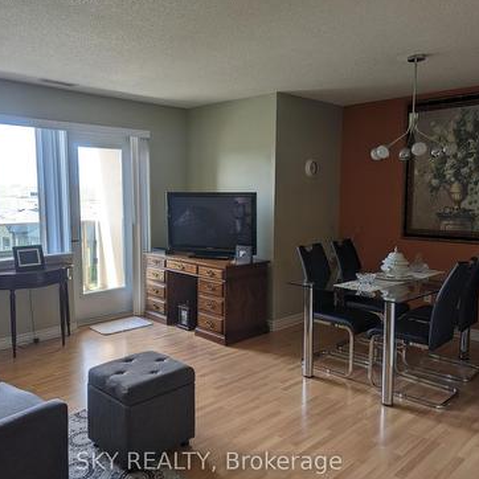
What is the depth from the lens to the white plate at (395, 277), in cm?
367.8
